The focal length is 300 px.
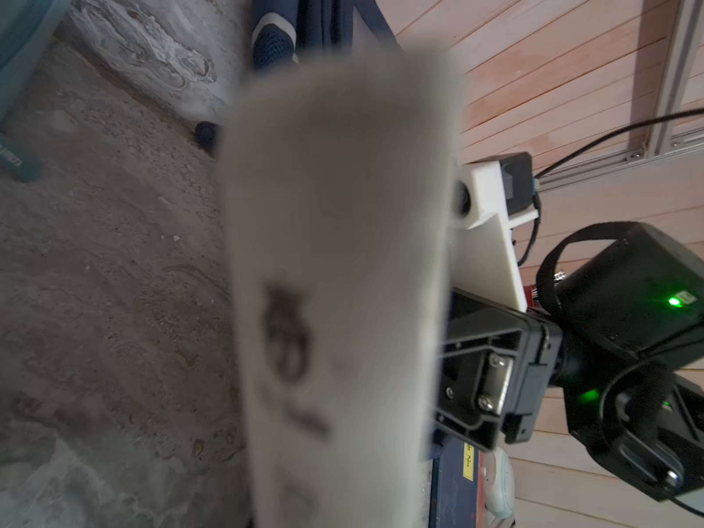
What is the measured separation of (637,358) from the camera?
0.190 meters

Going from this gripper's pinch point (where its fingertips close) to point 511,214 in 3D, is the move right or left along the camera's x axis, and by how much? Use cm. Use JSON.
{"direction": "right", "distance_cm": 9.8}

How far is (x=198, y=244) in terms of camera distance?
180mm

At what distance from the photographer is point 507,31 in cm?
52.8

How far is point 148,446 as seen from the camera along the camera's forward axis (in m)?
0.140

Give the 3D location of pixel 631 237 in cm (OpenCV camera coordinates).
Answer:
(16.0, -1.4, 18.5)

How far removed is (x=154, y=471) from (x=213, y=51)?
0.841 ft

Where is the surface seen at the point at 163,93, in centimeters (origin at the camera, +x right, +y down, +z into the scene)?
(-11.8, -9.9, 17.8)

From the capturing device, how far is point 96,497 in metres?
0.121

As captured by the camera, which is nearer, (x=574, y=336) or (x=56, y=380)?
(x=56, y=380)

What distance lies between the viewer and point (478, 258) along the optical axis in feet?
0.586

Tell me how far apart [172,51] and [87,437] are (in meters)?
0.213

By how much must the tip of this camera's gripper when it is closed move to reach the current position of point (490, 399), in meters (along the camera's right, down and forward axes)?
(0.078, 0.011, 0.061)

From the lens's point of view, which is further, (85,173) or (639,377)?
(639,377)

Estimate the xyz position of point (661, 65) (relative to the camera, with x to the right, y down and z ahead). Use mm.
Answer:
(548, -330, 585)

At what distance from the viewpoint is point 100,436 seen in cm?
12.5

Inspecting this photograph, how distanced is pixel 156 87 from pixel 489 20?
552mm

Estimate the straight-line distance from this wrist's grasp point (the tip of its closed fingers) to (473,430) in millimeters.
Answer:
100

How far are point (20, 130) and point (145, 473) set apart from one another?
161 millimetres

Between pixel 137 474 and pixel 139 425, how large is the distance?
0.021m

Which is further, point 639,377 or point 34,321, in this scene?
point 639,377

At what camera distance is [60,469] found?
113 mm

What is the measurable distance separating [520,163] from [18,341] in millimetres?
248

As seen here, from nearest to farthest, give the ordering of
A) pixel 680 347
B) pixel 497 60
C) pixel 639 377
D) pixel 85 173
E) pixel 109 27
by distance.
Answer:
pixel 85 173 → pixel 109 27 → pixel 680 347 → pixel 639 377 → pixel 497 60

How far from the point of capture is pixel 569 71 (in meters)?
0.597

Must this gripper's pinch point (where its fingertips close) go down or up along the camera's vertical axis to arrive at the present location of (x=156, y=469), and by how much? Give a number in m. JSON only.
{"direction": "down", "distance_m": 0.045}

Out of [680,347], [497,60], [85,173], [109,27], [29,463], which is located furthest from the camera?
[497,60]
